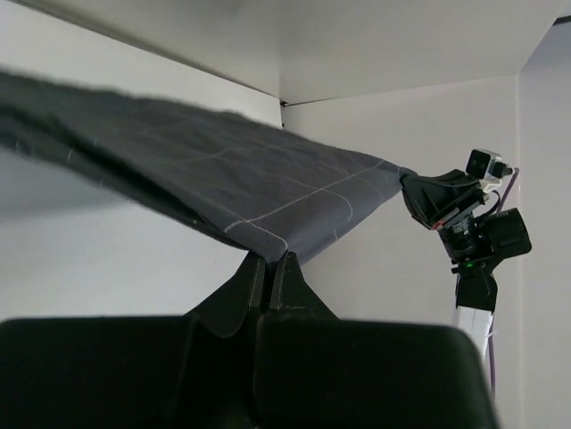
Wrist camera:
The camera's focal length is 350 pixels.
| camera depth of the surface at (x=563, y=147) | 75.0 cm |
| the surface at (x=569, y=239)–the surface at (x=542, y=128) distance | 25.0 cm |
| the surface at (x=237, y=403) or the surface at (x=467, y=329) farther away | the surface at (x=467, y=329) |
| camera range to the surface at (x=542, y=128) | 76.2 cm |
